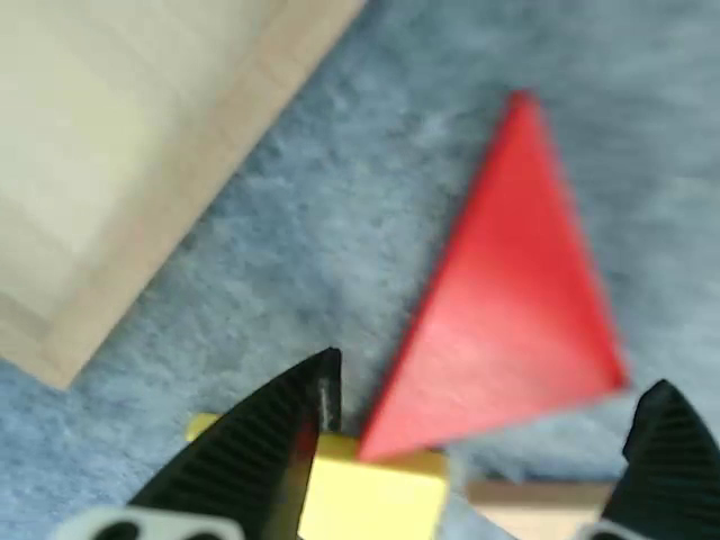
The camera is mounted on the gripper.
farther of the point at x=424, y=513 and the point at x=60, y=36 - The point at x=424, y=513.
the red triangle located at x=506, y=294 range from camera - 10.5 cm.
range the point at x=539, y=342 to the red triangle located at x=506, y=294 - 1.4 cm.
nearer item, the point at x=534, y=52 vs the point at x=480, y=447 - The point at x=534, y=52.
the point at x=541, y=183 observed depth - 9.4 cm.
